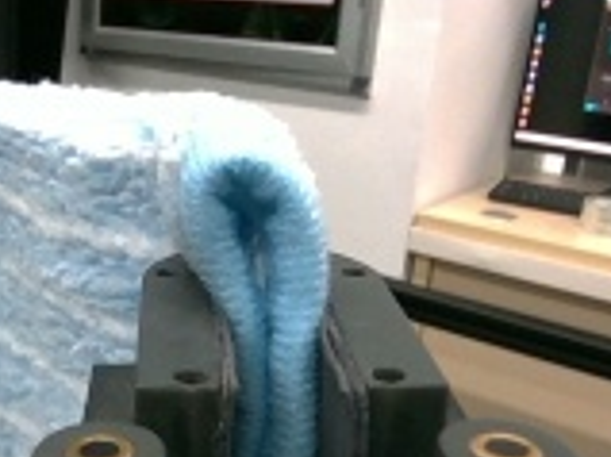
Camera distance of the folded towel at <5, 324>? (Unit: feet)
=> 0.5
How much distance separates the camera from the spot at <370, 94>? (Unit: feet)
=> 4.5
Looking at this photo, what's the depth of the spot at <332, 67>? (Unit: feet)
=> 4.5
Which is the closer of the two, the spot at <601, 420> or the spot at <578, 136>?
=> spot at <601, 420>
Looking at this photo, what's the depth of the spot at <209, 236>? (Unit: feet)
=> 0.3
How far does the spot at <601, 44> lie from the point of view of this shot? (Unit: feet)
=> 5.3
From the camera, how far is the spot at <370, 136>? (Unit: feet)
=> 4.5
